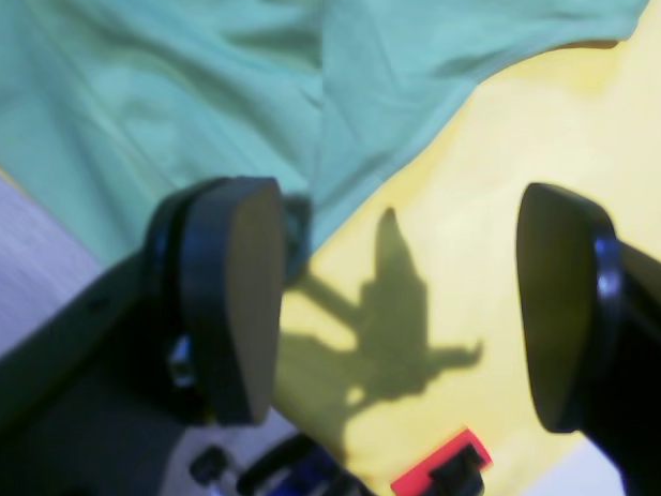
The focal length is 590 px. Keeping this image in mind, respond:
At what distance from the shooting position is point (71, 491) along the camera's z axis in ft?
0.230

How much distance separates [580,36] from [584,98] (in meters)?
0.027

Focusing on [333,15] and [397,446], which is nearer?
[333,15]

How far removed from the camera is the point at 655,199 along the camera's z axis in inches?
11.20

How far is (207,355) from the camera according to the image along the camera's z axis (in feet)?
0.290

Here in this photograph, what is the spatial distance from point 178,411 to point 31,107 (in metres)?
0.181

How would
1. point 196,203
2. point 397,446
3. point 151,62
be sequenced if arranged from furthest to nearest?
1. point 397,446
2. point 151,62
3. point 196,203

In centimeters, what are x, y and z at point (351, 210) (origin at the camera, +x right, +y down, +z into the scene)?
(1.0, -1.7, 26.3)

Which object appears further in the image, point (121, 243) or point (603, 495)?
point (603, 495)

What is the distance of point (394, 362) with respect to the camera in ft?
0.974

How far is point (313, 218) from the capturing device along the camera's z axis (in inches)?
10.25

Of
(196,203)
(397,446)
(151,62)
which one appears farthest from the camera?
(397,446)

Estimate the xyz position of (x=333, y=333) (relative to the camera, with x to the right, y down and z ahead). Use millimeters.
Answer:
(2, 41, 285)

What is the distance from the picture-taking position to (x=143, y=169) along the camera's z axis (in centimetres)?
24.6

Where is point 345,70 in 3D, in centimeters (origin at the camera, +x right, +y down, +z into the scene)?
(0.7, -7.2, 24.0)

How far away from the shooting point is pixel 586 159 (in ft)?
0.886

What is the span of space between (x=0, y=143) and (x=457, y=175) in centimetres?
18.5

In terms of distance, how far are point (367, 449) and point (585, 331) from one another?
0.254m

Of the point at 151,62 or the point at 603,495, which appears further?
the point at 603,495

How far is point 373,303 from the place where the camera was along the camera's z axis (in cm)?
28.2

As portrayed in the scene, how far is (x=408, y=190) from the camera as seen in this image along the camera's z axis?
0.868 feet

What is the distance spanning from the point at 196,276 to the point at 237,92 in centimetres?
16.9

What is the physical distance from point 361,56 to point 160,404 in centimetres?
18.4
